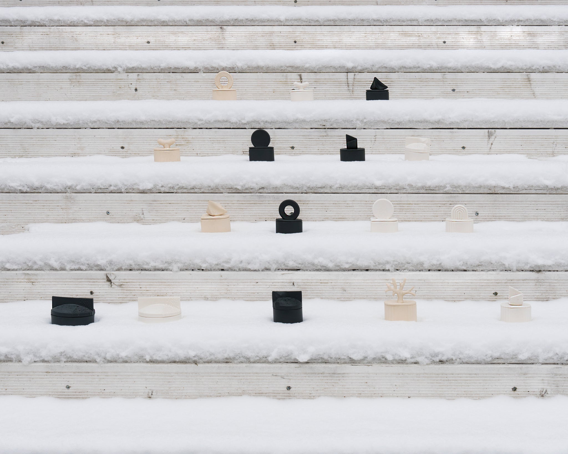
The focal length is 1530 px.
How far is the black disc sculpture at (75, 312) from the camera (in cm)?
450.7
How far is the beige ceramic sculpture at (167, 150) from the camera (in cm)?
500.8
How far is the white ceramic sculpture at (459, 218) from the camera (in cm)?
472.8
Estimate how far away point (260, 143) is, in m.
5.006
